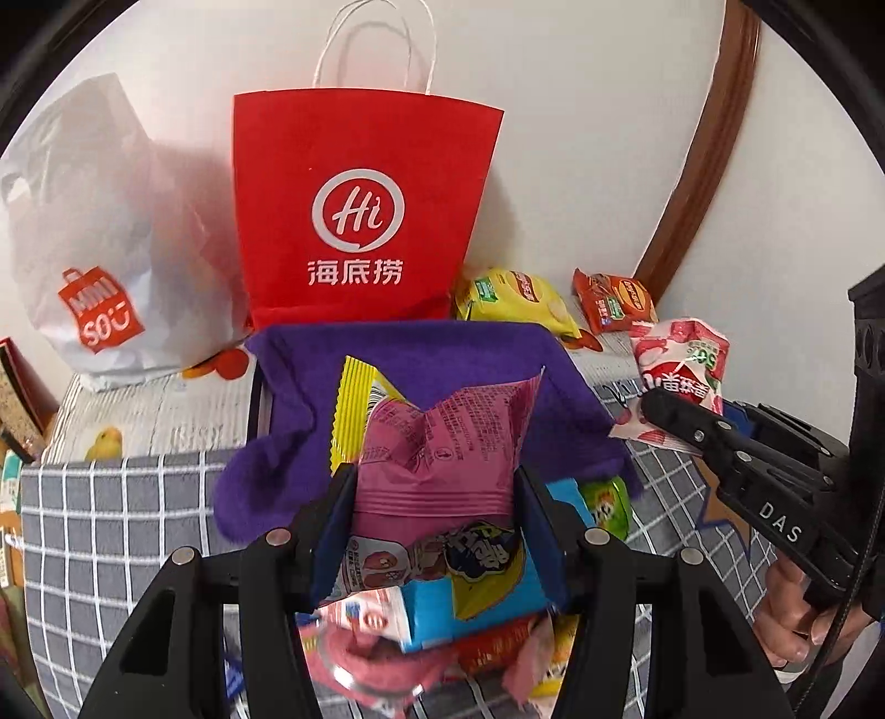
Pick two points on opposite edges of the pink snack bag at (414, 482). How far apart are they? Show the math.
True size ~ 4.8 cm
Edge pixels: (358, 470), (512, 504)
Apparent size = sqrt((512 - 358)**2 + (504 - 470)**2) = 158 px
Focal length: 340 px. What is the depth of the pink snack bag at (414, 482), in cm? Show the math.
Depth = focal length * true size / apparent size = 340 * 4.8 / 158 = 10.3 cm
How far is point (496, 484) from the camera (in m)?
0.097
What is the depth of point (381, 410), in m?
0.117
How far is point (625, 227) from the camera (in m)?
0.501
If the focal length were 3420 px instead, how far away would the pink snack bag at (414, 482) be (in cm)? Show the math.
Depth = focal length * true size / apparent size = 3420 * 4.8 / 158 = 103.9 cm
